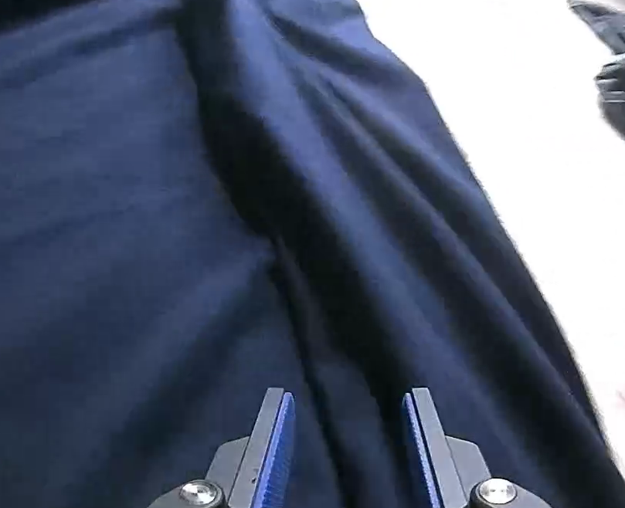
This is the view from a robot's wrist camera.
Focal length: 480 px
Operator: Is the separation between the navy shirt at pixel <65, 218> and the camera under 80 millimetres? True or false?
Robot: False
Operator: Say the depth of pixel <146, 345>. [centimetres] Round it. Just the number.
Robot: 15
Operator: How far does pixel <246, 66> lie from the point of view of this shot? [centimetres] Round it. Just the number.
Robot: 19
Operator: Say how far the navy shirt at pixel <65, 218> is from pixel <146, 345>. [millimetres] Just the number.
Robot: 62
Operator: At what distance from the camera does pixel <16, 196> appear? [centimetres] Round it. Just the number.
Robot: 16
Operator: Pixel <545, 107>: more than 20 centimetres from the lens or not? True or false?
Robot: True
